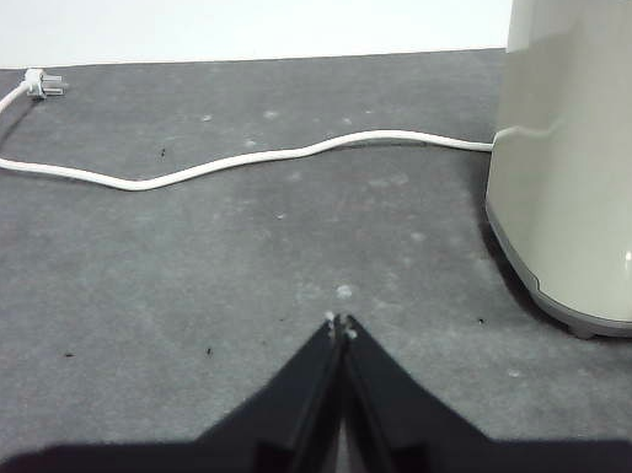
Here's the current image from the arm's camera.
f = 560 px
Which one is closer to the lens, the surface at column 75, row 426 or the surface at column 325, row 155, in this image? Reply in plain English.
The surface at column 75, row 426 is nearer the lens.
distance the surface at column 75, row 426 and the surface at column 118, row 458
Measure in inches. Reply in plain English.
Just about 9.2 inches.
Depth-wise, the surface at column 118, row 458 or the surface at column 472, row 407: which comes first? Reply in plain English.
the surface at column 118, row 458
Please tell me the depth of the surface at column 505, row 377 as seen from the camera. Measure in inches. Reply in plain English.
10.7 inches, roughly.
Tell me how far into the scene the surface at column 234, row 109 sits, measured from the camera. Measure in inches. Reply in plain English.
I'd say 23.0 inches.
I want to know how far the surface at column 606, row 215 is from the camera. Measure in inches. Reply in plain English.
About 9.6 inches.
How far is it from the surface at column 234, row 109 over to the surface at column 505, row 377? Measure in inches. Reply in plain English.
Roughly 16.2 inches in a straight line.
